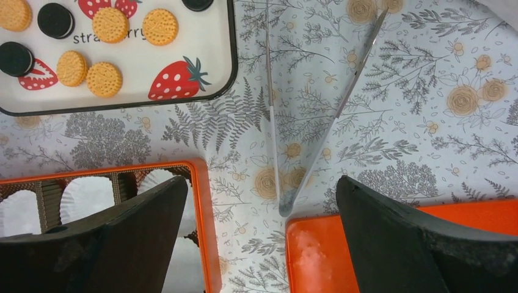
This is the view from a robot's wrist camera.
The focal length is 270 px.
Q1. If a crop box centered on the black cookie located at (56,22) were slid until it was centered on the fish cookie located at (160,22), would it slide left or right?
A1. right

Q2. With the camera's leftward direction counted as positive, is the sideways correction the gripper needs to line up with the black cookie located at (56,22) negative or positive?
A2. positive

